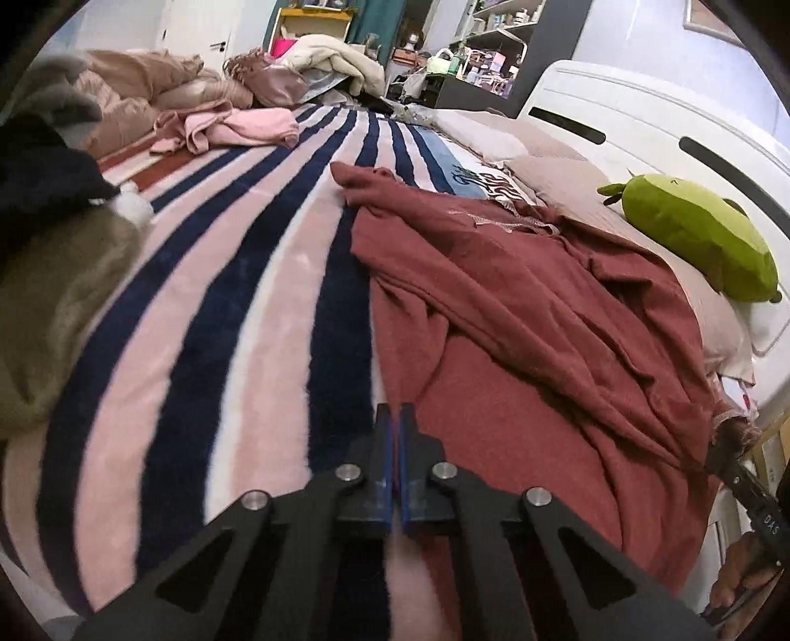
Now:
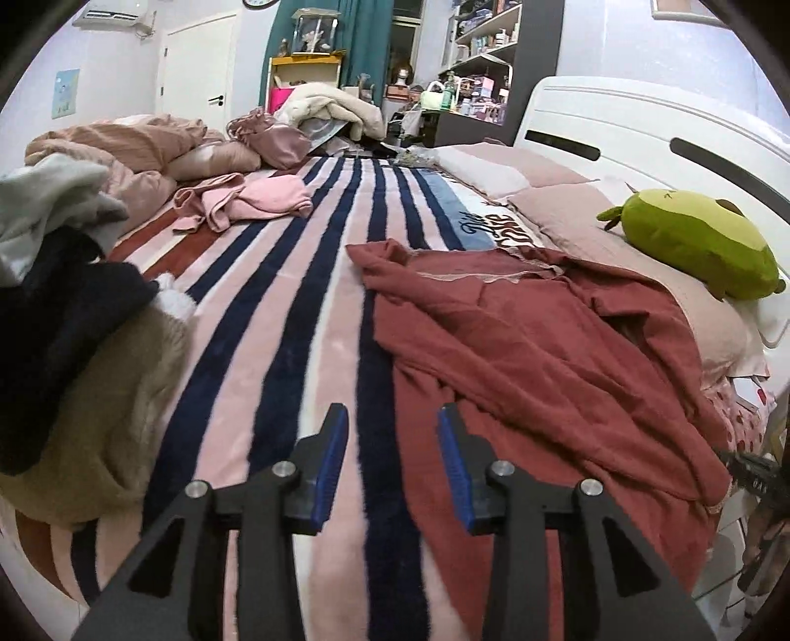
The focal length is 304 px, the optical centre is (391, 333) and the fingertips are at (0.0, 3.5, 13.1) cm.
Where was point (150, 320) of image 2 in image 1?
[98, 219]
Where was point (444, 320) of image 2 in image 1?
[437, 239]
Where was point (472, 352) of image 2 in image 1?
[468, 276]
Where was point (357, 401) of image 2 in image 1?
[314, 319]
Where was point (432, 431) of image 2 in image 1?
[414, 358]
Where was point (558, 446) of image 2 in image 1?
[563, 401]
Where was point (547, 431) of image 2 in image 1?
[555, 379]
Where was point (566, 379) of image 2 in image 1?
[572, 326]
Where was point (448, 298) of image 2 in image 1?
[444, 216]
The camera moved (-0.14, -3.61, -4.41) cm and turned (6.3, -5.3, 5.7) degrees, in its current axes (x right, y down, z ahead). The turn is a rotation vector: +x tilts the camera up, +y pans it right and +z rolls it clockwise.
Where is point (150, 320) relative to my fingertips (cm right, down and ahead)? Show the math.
Match in image 1: (98, 219)
Lens distortion: too large to triangulate
Depth by eye ~ 19.9 cm
Right of the camera ~ -20.5 cm
Down from the camera ~ -1.1 cm
From the fingertips = (right, down, depth) - fingertips = (-20.5, -1.1, 19.9) - (0.0, 3.5, 13.1) = (-20.5, -4.6, 6.8) cm
Between the fingers? no
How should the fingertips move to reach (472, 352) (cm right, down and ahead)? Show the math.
Match in image 1: (468, 276)
Lens distortion: small
Corrected for the turn = (468, 276) rotated by (-6.3, 5.3, -5.7) degrees = (493, 300)
Shift in y = 300 - 352 = -52 px
Pixels from centre = 300 - 333 = -33 px
Depth = (focal length * move down - pixels from centre * move ahead) / shift = (304 * (-3.61) - (-33) * (-4.41)) / (-52) = (-1097.44 - 145.53) / (-52) = -1242.97 / (-52) = 23.9 cm
Right of the camera ~ 6.6 cm
Down from the camera ~ 1.5 cm
From the fingertips = (right, down, depth) - fingertips = (6.6, 1.5, 23.9) - (0.0, 3.5, 13.1) = (6.6, -2.0, 10.8) cm
Between the fingers? no
